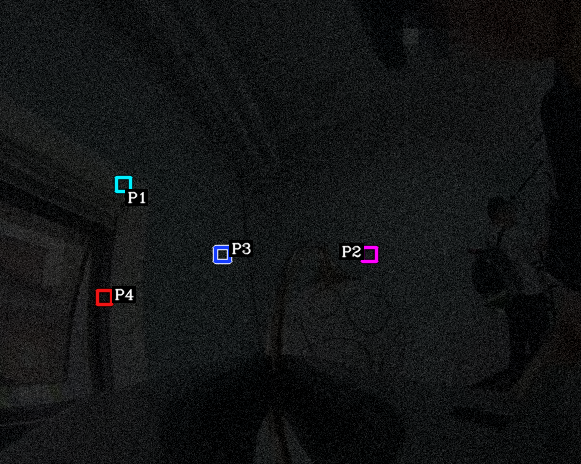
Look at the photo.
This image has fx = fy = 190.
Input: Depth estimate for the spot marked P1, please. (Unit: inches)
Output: About 24.6 inches.
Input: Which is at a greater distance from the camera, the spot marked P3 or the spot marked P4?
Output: The spot marked P3.
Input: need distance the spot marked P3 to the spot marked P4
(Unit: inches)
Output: About 28.0 inches.
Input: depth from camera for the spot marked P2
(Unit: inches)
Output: About 71.5 inches.
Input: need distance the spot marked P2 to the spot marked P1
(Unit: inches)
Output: About 75.0 inches.
